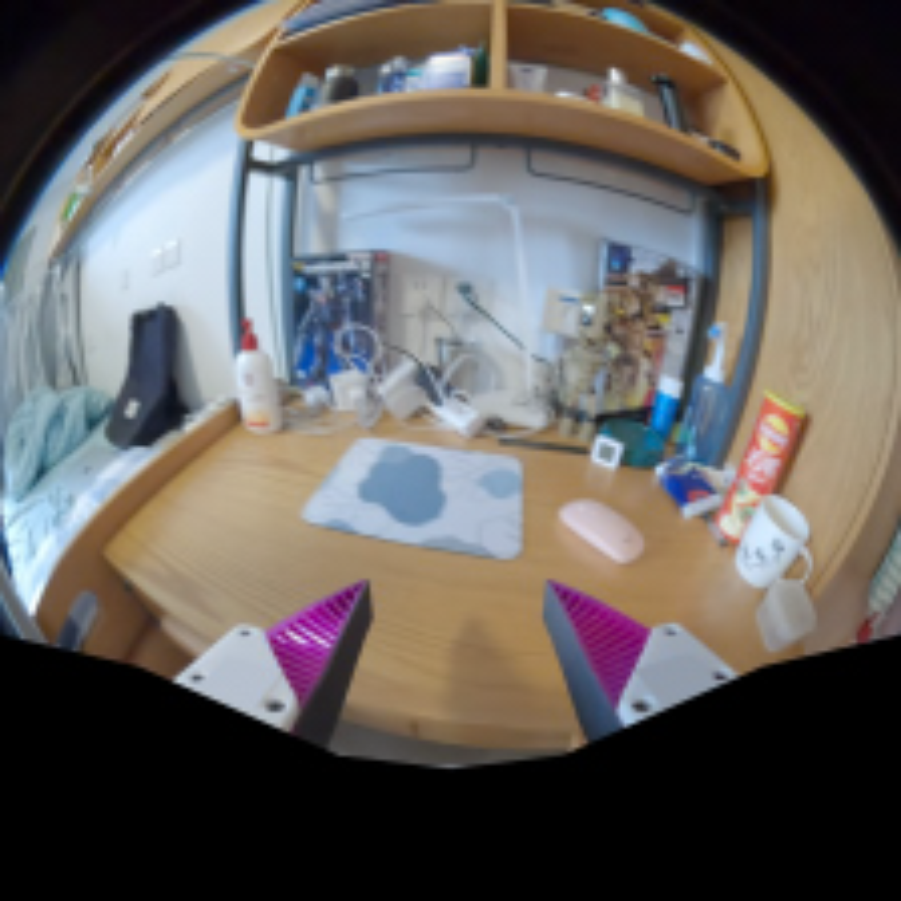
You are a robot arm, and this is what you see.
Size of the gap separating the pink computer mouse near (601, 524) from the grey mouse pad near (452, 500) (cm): 4.7
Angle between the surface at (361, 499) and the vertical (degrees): 89
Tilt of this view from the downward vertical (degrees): 59
